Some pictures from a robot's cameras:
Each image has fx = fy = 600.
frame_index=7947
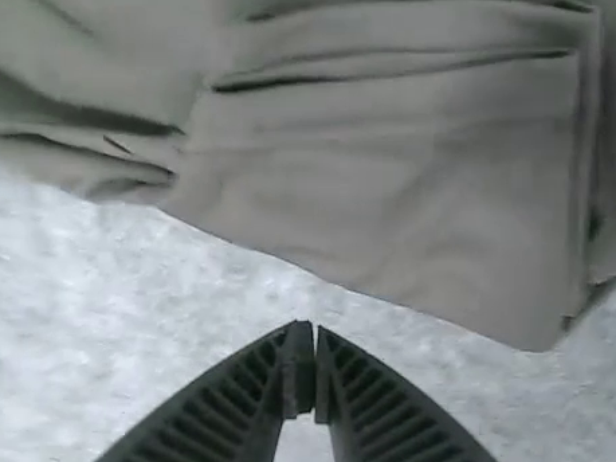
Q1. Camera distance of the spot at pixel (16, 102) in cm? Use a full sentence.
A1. The z-distance from the camera to the spot at pixel (16, 102) is 19.7 centimetres.

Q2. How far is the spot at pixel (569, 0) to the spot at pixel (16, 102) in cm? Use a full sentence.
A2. The actual distance between the spot at pixel (569, 0) and the spot at pixel (16, 102) is close to 17.4 centimetres.

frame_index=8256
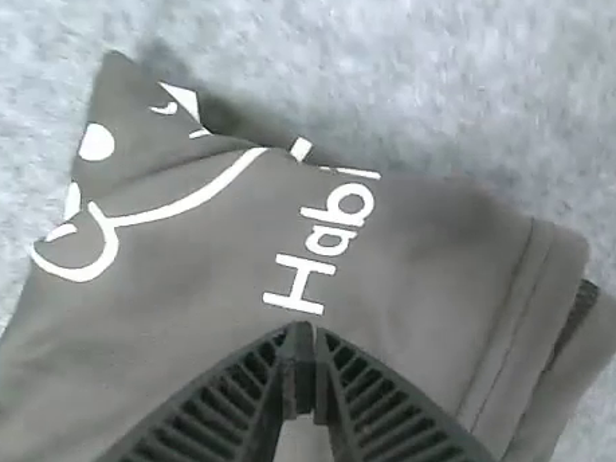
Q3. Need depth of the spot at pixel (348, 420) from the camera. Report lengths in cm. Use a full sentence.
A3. The distance from the camera to the spot at pixel (348, 420) is 10.2 centimetres.

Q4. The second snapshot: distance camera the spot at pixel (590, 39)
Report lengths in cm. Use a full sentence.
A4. The picture puts the spot at pixel (590, 39) at a depth of 19.0 centimetres.

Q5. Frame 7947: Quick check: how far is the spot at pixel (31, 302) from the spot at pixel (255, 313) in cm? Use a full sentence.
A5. In the real scene, the spot at pixel (31, 302) and the spot at pixel (255, 313) are separated by 8.2 centimetres, point to point.

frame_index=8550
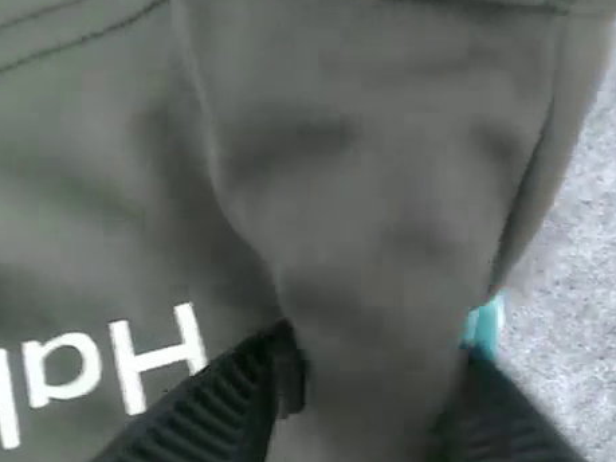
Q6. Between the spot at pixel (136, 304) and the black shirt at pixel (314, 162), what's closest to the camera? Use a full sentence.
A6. Of the spot at pixel (136, 304) and the black shirt at pixel (314, 162), the camera is closer to the black shirt at pixel (314, 162).

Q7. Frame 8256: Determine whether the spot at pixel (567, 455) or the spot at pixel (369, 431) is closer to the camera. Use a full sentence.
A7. Looking at the spot at pixel (567, 455) and the spot at pixel (369, 431), what sits nearer the lens is the spot at pixel (369, 431).

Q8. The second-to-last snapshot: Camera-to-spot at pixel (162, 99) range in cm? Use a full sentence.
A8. As far as I can tell, the spot at pixel (162, 99) is 18.3 centimetres from the camera.

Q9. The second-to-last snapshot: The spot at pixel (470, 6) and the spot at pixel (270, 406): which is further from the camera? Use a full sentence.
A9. Of the spot at pixel (470, 6) and the spot at pixel (270, 406), the one farther from the camera is the spot at pixel (470, 6).

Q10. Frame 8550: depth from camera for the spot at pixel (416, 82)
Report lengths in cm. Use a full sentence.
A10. The spot at pixel (416, 82) appears at a camera distance of 13.4 centimetres.

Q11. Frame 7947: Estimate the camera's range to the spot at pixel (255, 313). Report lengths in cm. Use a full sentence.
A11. The camera depth at the spot at pixel (255, 313) is 22.8 centimetres.

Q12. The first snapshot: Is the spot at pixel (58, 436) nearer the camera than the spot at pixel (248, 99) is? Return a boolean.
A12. false

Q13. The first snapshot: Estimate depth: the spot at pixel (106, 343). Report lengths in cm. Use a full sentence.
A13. The distance between the camera and the spot at pixel (106, 343) comes out to 23.6 centimetres.

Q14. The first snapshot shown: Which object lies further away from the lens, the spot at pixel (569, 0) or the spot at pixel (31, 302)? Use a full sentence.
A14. Between the spot at pixel (569, 0) and the spot at pixel (31, 302), the one lying at greater depth is the spot at pixel (31, 302).

